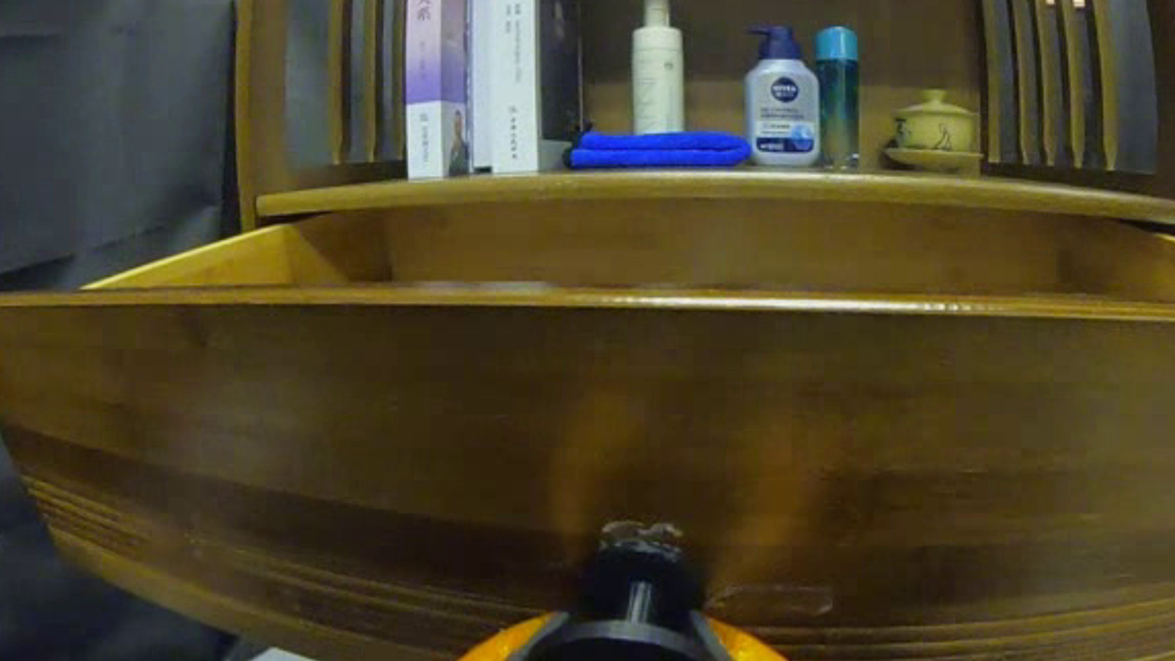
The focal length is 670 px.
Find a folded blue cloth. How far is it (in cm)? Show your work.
Position in the image: (661, 146)
Edges: (573, 150), (749, 150)
Size in pixels = 749 - 573 = 176 px
True size ≈ 13.0 cm
Distance = focal length · true size / size in pixels = 670 · 13.0 / 176 = 49.5 cm
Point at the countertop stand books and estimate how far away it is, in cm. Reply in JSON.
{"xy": [507, 29], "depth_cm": 41.9}
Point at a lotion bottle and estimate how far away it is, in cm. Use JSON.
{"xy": [782, 95], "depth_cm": 49.1}
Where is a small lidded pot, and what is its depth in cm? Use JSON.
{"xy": [936, 126], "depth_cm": 49.3}
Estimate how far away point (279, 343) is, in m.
0.138
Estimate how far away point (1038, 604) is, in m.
0.143
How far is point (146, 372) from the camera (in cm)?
14.9
